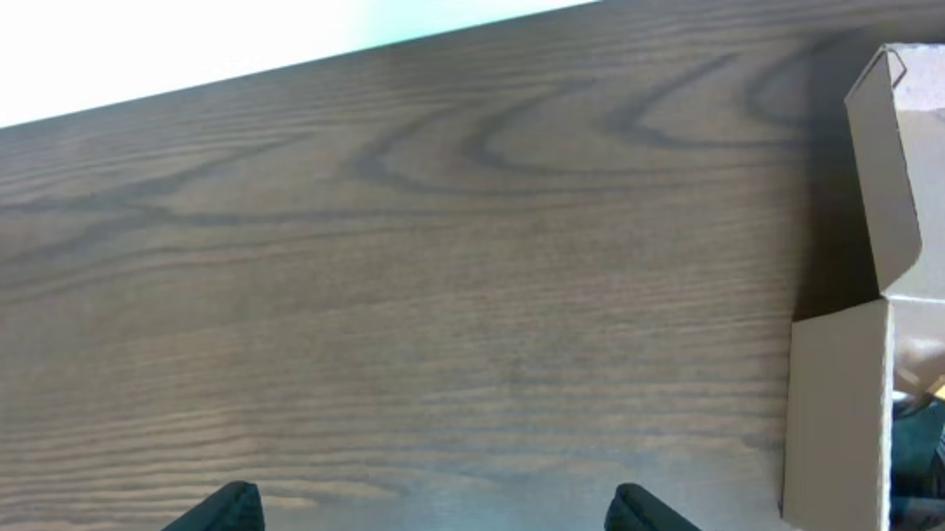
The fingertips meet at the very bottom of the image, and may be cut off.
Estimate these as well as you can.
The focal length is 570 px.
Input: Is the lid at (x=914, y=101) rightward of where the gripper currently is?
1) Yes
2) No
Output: 1
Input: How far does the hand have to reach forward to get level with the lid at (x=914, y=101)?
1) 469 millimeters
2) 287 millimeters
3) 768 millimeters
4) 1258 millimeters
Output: 2
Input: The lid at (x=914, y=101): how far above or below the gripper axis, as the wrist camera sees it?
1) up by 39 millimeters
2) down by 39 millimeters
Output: 1
